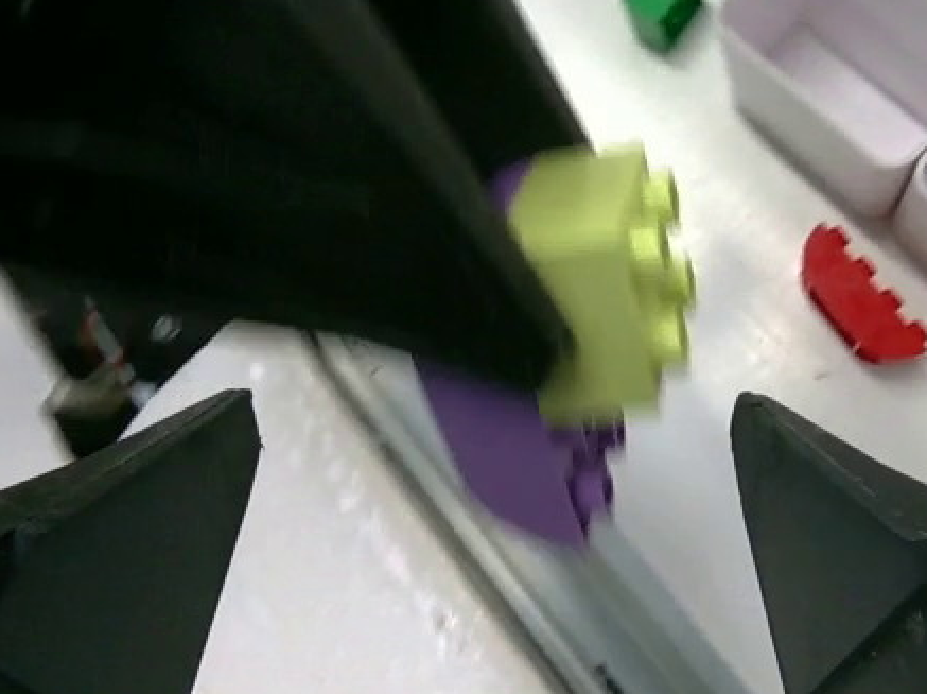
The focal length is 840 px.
Would pulling the small green brick @ (662, 3) to the left bring it closer to the centre of the photo? Answer: Yes
If you spun the picture half a turn, which of the lime-green brick @ (592, 215) or the small green brick @ (662, 3) would sit lower in the frame? Answer: The small green brick
Suppose the image is mirrored top-to-bottom; is the small green brick @ (662, 3) then positioned higher in it than the lime-green brick @ (592, 215)? Answer: No
